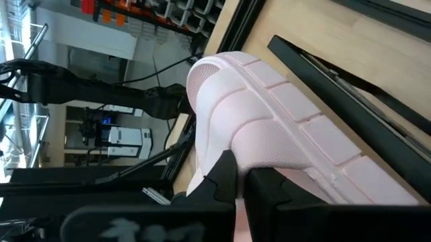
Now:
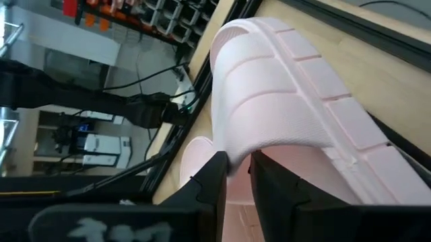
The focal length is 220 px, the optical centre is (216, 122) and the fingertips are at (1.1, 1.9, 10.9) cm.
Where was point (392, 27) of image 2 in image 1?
[409, 5]
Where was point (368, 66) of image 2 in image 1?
[382, 47]
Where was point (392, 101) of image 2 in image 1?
[404, 81]
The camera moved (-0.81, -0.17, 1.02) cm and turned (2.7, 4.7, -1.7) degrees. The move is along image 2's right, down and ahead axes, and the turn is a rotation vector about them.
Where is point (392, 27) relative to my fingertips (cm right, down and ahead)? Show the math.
Match in image 1: (409, 5)
Lens distortion: small
Corrected for the turn = (409, 5) rotated by (-2.7, -4.7, 1.7) degrees = (378, 30)
Parallax in x = 378 - 392 = -14 px
Pixels from centre = 378 - 216 = 162 px
Depth = (focal length · move right - pixels from centre · move ahead) / parallax = (220 · (-0.81) - 162 · 1.02) / (-14) = (-178.2 - 165.24) / (-14) = -343.44 / (-14) = 24.5 cm
Right of the camera ≈ 19.8 cm
Down from the camera ≈ -10.8 cm
From the fingertips = (right, down, depth) - fingertips = (19.8, -10.8, 24.5) - (1.1, 1.9, 10.9) = (18.7, -12.7, 13.6) cm
Between the fingers? no
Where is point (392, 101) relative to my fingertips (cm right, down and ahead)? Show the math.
Match in image 1: (404, 81)
Lens distortion: small, but the parallax is too slight for a reliable depth
Depth ≈ 24.4 cm
Right of the camera ≈ 19.9 cm
Down from the camera ≈ -2.4 cm
From the fingertips = (right, down, depth) - fingertips = (19.9, -2.4, 24.4) - (1.1, 1.9, 10.9) = (18.8, -4.3, 13.5) cm
Between the fingers? no
